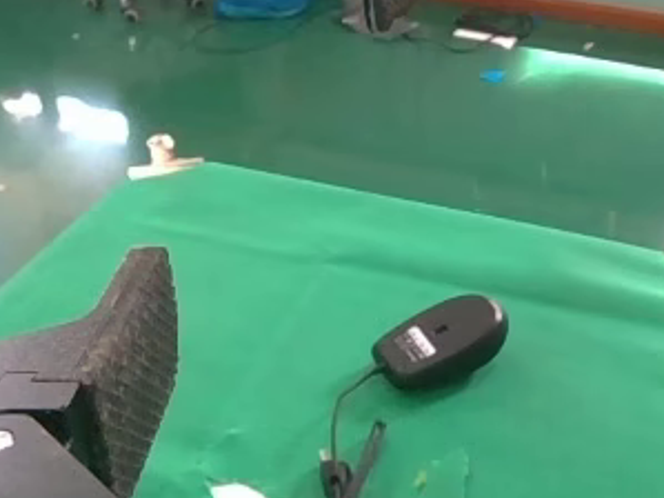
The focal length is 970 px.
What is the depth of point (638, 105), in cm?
284.4
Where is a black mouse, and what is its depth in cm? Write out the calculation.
Pixel: (443, 339)
Endpoints: (424, 309), (459, 378)
Apparent span = sqrt((459 - 424)^2 + (378 - 309)^2) = 77 px
Physical span: about 6.2 cm
Distance = focal length * physical span / apparent span = 970 * 6.2 / 77 = 78.1 cm
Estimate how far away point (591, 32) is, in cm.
330.5
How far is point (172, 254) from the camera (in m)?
0.869
